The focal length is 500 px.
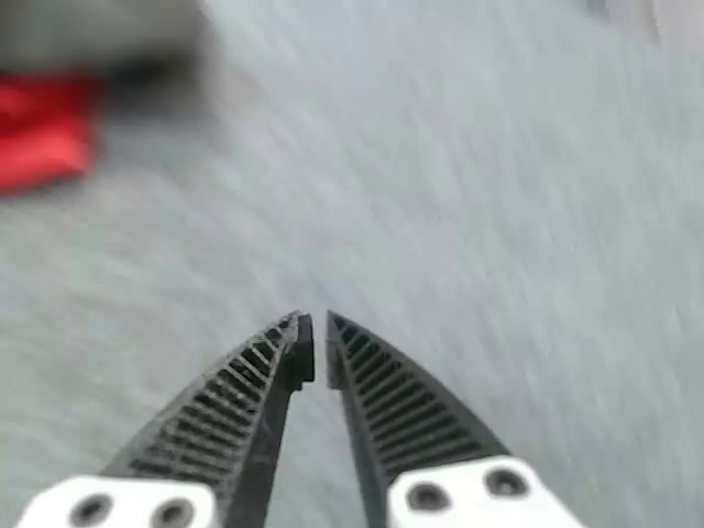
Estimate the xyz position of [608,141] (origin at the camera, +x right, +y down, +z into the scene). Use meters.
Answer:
(0.175, -0.078, 0.334)

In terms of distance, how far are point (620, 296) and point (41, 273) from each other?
0.915 ft

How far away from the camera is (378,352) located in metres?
0.11

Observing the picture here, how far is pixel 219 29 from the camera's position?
0.30m

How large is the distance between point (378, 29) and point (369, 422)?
30.5cm

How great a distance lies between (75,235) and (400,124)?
0.597 feet

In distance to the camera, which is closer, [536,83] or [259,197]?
[259,197]

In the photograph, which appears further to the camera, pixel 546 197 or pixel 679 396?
pixel 546 197

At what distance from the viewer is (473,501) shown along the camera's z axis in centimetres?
7.2

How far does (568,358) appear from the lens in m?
0.24

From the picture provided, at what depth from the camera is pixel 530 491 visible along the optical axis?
0.243 feet

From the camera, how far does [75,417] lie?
0.18 m

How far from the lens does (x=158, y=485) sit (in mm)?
75

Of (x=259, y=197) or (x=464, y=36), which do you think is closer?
(x=259, y=197)

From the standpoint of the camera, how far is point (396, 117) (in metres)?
0.30

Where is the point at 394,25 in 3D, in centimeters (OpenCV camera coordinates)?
(3.3, -15.8, 34.1)

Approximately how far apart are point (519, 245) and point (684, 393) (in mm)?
107

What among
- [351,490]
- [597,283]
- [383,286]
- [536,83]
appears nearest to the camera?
[351,490]

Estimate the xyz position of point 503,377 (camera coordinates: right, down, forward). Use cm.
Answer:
(7.2, 5.4, 22.8)

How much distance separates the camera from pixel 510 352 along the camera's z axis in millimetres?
236

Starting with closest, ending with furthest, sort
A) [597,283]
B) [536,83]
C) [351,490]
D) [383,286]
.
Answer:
1. [351,490]
2. [383,286]
3. [597,283]
4. [536,83]

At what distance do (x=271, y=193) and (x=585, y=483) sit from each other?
19.2cm

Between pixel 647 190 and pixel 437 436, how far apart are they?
0.977 ft
